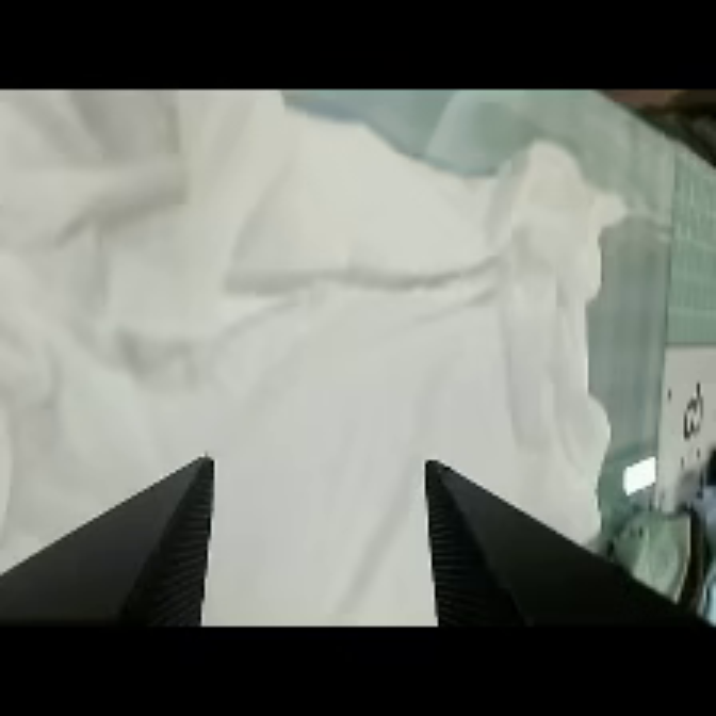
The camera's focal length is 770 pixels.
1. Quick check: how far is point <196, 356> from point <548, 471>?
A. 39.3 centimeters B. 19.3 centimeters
A. 39.3 centimeters
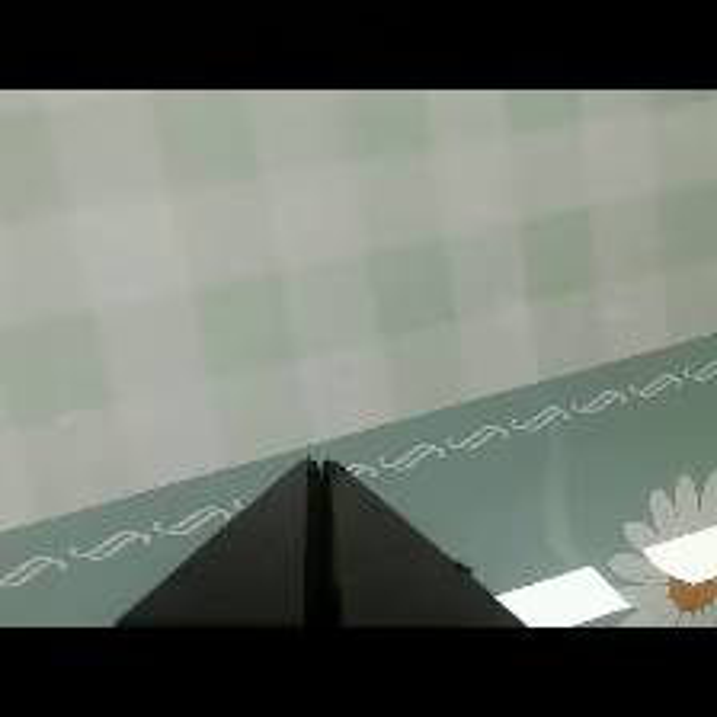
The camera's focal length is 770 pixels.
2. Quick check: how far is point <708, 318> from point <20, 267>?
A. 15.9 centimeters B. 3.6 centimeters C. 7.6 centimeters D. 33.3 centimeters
D. 33.3 centimeters
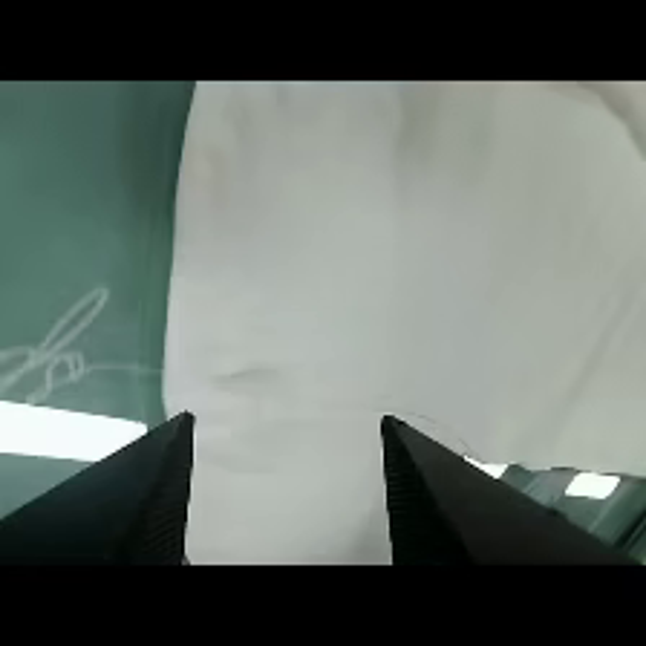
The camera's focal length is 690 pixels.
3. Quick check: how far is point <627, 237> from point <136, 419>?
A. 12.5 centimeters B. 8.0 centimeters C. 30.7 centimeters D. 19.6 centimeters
C. 30.7 centimeters
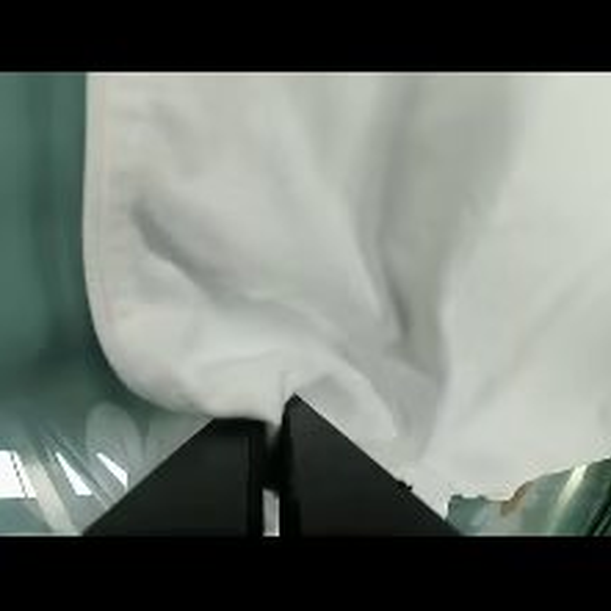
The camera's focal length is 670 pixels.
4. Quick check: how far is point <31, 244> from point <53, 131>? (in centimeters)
2.2 centimeters.
